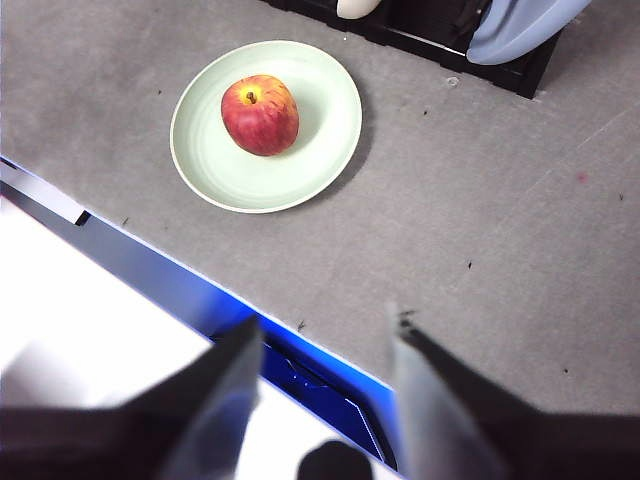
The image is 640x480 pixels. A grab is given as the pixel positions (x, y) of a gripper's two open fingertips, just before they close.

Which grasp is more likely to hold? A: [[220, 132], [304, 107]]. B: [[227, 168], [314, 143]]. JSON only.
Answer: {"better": "A", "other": "misses"}

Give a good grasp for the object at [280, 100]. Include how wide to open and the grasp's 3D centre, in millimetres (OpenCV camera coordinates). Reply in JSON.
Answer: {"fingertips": [[220, 138], [303, 98]], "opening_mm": 90, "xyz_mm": [-64, -117, 440]}

